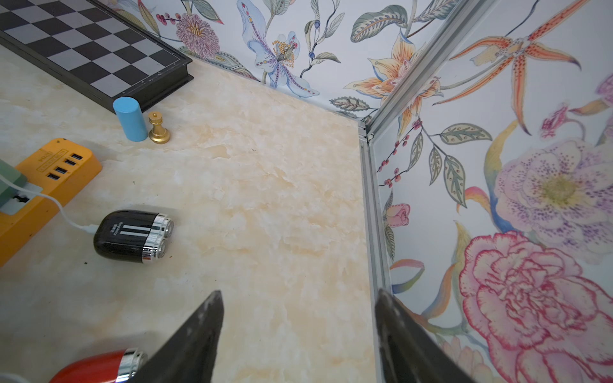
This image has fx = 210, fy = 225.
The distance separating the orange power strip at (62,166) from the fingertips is 339 mm.
